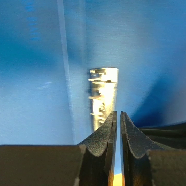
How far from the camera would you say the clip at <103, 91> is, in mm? 206 millimeters from the camera.
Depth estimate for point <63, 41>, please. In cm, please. Roughly 16.6 centimeters.
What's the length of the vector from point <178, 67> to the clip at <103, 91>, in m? About 0.108 meters apart.
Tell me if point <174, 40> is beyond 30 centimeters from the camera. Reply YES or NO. NO
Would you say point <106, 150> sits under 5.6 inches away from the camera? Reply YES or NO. YES
